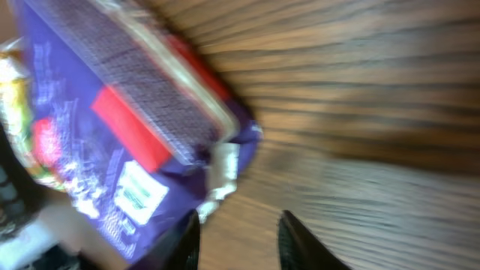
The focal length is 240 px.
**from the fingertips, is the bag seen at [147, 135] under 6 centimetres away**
yes

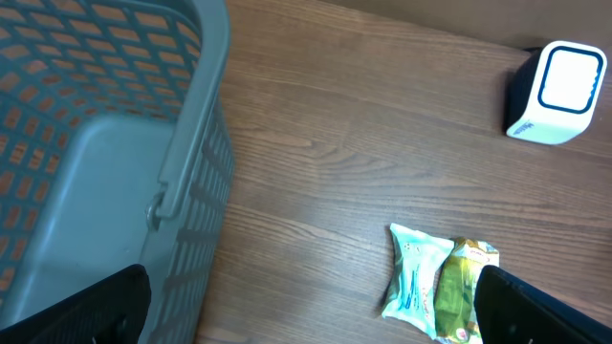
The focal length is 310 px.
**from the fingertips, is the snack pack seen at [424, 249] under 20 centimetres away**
no

